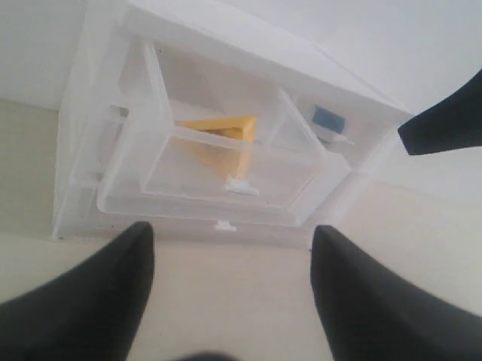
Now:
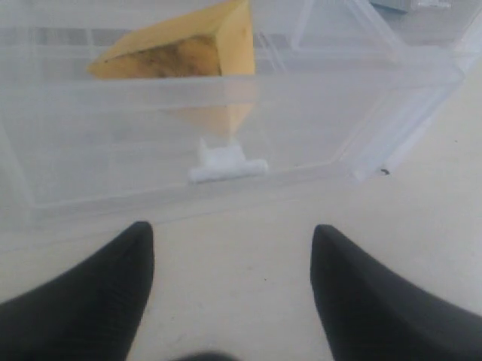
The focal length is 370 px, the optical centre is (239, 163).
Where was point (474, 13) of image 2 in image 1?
[368, 151]
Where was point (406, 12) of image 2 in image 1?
[330, 142]
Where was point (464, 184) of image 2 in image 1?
hidden
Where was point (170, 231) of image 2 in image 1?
[159, 262]
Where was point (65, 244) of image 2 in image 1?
[82, 257]
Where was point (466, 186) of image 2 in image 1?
hidden
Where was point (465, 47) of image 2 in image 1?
[363, 169]
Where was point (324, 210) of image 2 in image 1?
[269, 269]
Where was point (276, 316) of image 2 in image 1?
[231, 330]
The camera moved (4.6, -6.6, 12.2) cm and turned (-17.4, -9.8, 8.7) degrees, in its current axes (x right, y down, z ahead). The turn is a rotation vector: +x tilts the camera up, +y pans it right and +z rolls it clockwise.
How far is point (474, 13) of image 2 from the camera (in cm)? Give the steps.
In image 1: (368, 151)
Lens distortion: small
With the camera's turn undone = (368, 151) rotated by (17.4, 9.8, -8.7) degrees = (444, -1)
Disparity in x = 444 − 474 = -30 px
Pixels from centre = 444 − 239 = 205 px
Depth = (focal length × move right − pixels from centre × move ahead) ÷ disparity = (370 × 4.6 − 205 × 12.2) ÷ (-30) = (1702 − 2501) ÷ (-30) = -799 ÷ (-30) = 26.6 cm
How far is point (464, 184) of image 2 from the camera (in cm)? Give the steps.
In image 1: hidden, so can't triangulate
Depth ≈ 39.6 cm
